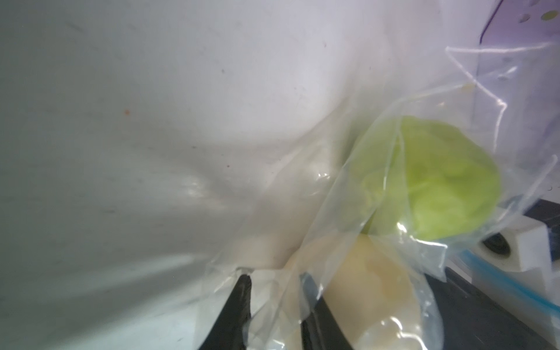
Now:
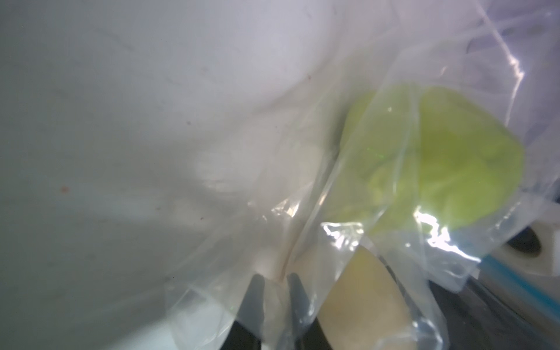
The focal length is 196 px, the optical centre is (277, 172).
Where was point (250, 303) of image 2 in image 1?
moved
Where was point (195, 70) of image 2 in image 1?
[229, 19]
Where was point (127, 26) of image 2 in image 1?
out of view
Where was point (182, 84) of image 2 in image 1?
[218, 30]
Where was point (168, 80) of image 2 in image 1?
[208, 25]
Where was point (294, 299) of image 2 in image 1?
moved
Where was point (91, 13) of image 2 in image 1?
out of view
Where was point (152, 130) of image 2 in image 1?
[193, 68]
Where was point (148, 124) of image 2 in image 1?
[190, 62]
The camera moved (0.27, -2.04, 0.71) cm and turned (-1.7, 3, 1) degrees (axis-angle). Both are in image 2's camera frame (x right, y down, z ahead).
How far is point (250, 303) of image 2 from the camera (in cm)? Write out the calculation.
Same point in image 1: it moved, so can't triangulate
Estimated depth ≈ 7.4 cm
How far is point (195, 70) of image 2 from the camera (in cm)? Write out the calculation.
Same point in image 1: (229, 19)
Lens distortion: small, but non-square pixels can throw off triangulation
Estimated depth ≈ 5.0 cm
